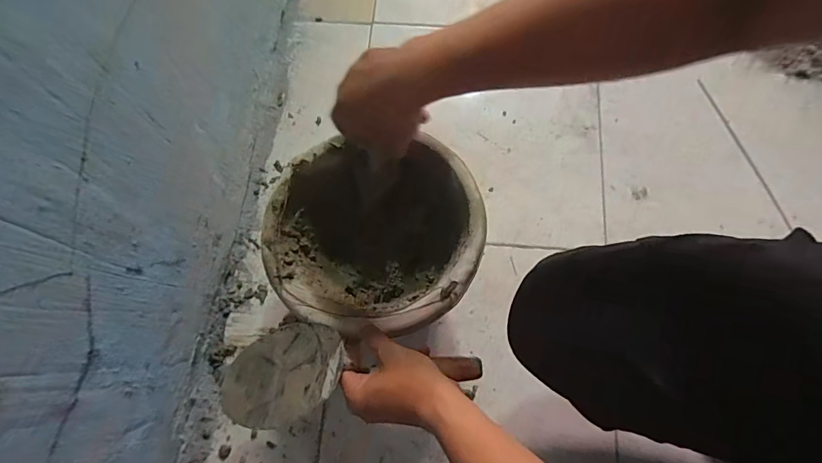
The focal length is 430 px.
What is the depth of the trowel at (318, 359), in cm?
44.3
